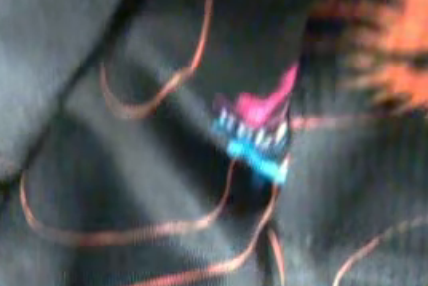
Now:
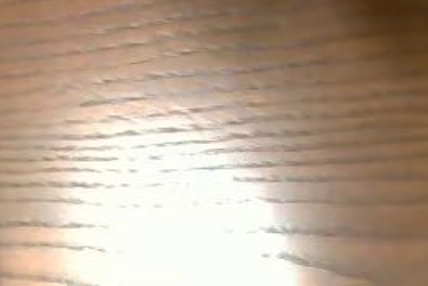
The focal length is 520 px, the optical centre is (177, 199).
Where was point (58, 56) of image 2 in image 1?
hidden
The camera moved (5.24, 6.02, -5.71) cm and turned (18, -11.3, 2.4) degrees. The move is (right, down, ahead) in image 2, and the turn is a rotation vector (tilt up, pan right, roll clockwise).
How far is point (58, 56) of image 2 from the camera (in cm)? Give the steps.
Match in image 1: hidden, so can't triangulate
Estimated depth ≈ 15.8 cm
